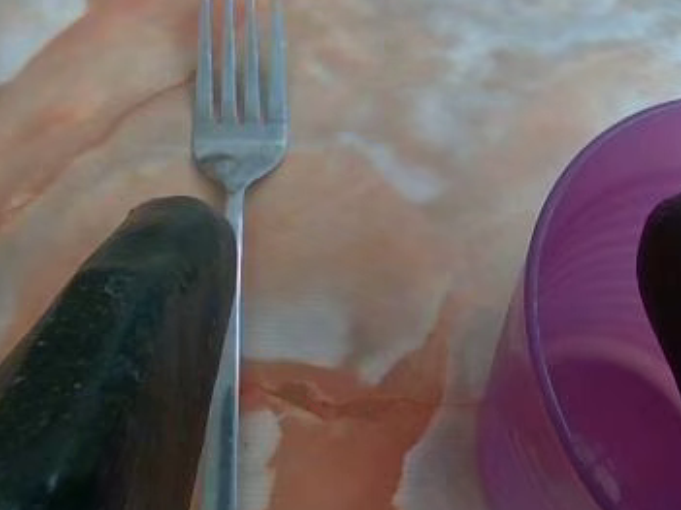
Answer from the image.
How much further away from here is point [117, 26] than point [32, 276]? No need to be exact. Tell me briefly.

Approximately 35mm.

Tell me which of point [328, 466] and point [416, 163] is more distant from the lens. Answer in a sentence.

My answer is point [416, 163].

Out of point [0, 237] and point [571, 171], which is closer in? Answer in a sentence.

It looks like point [571, 171] is nearer.

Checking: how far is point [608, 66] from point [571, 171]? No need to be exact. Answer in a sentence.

I'd say 132mm.

